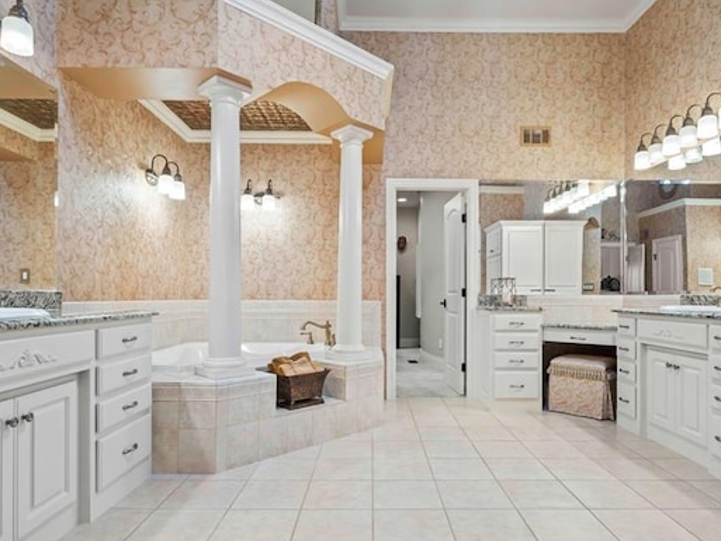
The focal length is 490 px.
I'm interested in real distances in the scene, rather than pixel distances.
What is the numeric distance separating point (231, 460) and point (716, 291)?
3.73 m

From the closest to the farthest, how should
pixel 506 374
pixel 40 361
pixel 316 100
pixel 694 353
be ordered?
pixel 40 361, pixel 694 353, pixel 316 100, pixel 506 374

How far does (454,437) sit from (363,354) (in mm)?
869

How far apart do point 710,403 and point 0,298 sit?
3677mm

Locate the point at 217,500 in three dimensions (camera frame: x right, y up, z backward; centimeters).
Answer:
(-67, -109, -234)

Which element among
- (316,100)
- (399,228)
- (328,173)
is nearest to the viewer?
(316,100)

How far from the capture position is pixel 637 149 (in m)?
4.44

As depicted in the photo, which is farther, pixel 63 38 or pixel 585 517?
pixel 63 38

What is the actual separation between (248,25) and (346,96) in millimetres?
782

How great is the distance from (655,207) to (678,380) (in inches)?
74.5

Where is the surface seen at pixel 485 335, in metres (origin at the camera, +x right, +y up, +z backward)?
(1.13, -0.58, -4.39)

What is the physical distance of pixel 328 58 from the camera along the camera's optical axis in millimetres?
3299

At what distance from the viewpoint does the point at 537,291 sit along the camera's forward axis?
4548 millimetres

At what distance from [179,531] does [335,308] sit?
2.88 m

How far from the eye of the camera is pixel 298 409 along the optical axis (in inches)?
122

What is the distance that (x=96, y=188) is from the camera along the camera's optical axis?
10.9 ft

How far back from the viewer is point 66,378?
2.01 metres

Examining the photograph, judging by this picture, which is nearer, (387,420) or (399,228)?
(387,420)

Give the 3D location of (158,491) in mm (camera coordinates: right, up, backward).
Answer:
(-1002, -1097, -2471)

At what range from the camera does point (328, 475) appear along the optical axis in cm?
265

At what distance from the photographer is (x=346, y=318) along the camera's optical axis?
3663 mm

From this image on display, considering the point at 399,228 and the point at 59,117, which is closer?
the point at 59,117

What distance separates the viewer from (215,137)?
9.48 feet
